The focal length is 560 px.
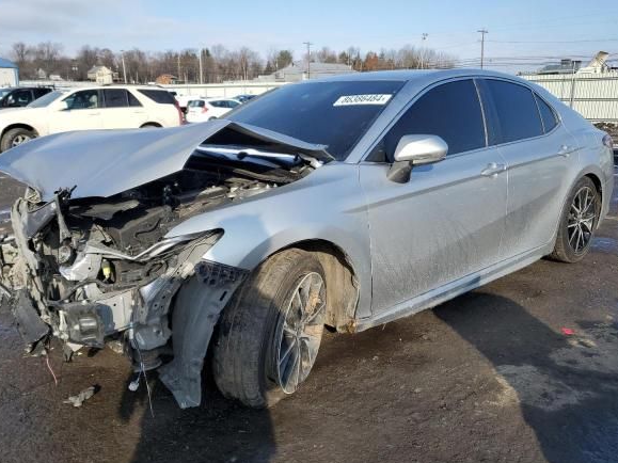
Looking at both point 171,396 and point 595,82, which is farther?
point 595,82

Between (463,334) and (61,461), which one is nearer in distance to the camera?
(61,461)

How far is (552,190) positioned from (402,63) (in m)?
75.4

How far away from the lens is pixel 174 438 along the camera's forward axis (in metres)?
2.69

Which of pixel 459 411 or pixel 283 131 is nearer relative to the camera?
pixel 459 411

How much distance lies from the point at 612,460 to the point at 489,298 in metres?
2.09

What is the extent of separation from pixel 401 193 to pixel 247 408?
1.48 meters

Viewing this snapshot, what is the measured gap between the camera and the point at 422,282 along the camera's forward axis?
3.55 metres

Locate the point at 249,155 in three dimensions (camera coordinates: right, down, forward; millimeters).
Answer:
(-365, -466, 3453)

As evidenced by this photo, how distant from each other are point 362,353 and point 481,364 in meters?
0.73

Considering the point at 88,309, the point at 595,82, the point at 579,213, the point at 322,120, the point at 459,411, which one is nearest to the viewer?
the point at 88,309

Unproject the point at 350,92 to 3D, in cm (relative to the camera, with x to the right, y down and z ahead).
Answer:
(28, -95, 387)

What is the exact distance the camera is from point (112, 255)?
250 cm

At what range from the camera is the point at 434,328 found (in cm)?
398

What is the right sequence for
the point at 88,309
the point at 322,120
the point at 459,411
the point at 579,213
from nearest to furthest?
the point at 88,309 < the point at 459,411 < the point at 322,120 < the point at 579,213

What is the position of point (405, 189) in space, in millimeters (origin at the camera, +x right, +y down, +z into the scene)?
(565, -248, 3323)

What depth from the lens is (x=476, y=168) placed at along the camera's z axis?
3.83m

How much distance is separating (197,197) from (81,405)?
1266 mm

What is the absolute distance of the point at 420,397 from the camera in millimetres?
3067

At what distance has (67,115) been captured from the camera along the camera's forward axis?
13585mm

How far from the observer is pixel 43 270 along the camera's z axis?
2650 millimetres

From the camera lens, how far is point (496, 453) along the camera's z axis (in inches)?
101

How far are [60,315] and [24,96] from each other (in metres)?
17.1
